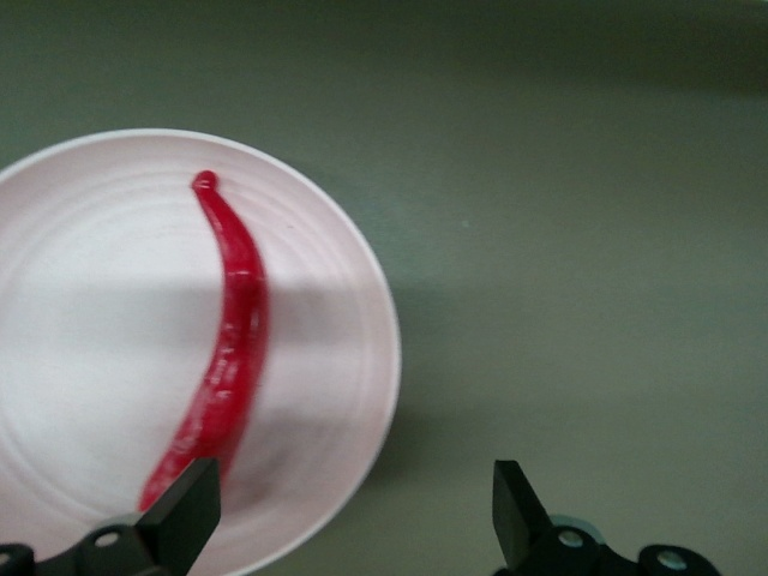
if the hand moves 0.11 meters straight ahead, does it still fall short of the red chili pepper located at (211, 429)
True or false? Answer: False
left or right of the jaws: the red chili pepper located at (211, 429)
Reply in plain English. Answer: Confirmed: left.
